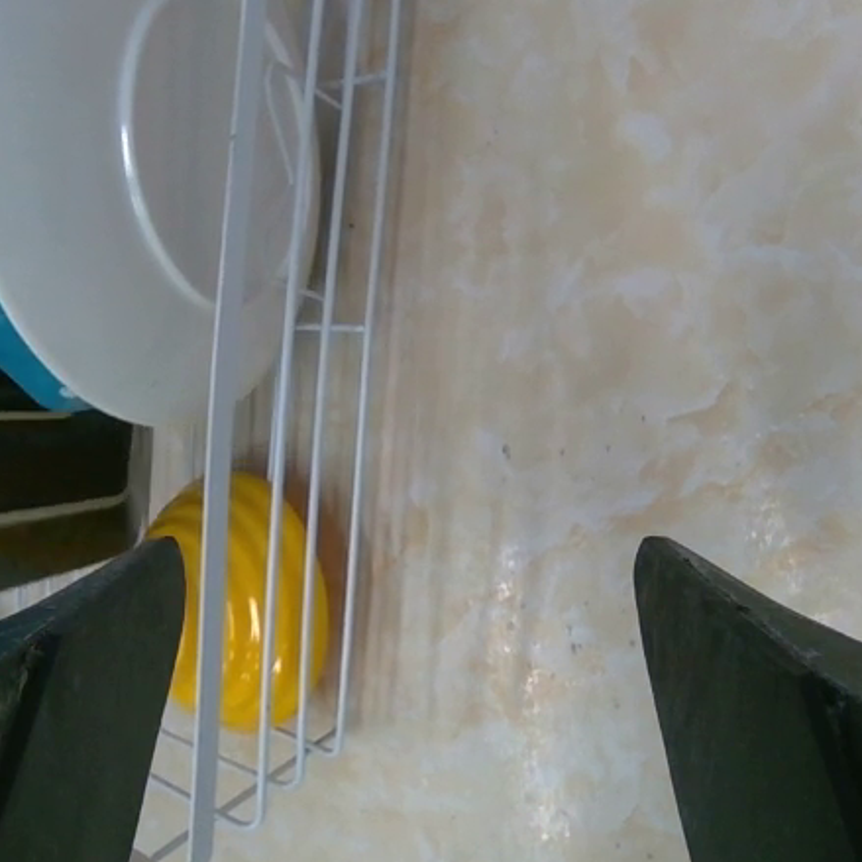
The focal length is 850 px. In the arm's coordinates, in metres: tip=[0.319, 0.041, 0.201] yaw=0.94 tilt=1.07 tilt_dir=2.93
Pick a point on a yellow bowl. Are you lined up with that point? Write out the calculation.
Yellow bowl: pixel (283, 682)
Going straight down, the gripper lands at: (727, 523)
Offset right in the picture ≈ -0.168 m
Offset up in the picture ≈ -0.070 m
Picture right, in the arm's axes = (cos(yaw), sin(yaw)) = (cos(0.94), sin(0.94)) = (0.590, 0.808)
Picture up, in the arm's axes = (-sin(yaw), cos(yaw)) = (-0.808, 0.590)
Move = offset right * picture right + offset up * picture up = -0.168 * (0.590, 0.808) + (-0.070) * (-0.808, 0.590) = (-0.043, -0.177) m
New position = tip + move = (0.319, 0.041) + (-0.043, -0.177) = (0.276, -0.136) m
Length of the move = sqrt((-0.043)^2 + (-0.177)^2) = 0.182 m
Lined up (within 0.02 m)? 0.182 >= 0.02, so no
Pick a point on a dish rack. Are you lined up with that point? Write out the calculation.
Dish rack: pixel (307, 431)
Going straight down, the gripper lands at: (727, 523)
Offset right in the picture ≈ -0.204 m
Offset up in the picture ≈ 0.040 m
Picture right, in the arm's axes = (cos(yaw), sin(yaw)) = (cos(0.94), sin(0.94)) = (0.590, 0.808)
Picture up, in the arm's axes = (-sin(yaw), cos(yaw)) = (-0.808, 0.590)
Move = offset right * picture right + offset up * picture up = -0.204 * (0.590, 0.808) + 0.040 * (-0.808, 0.590) = (-0.153, -0.141) m
New position = tip + move = (0.319, 0.041) + (-0.153, -0.141) = (0.166, -0.100) m
Length of the move = sqrt((-0.153)^2 + (-0.141)^2) = 0.208 m
Lined up (within 0.02 m)? 0.208 >= 0.02, so no
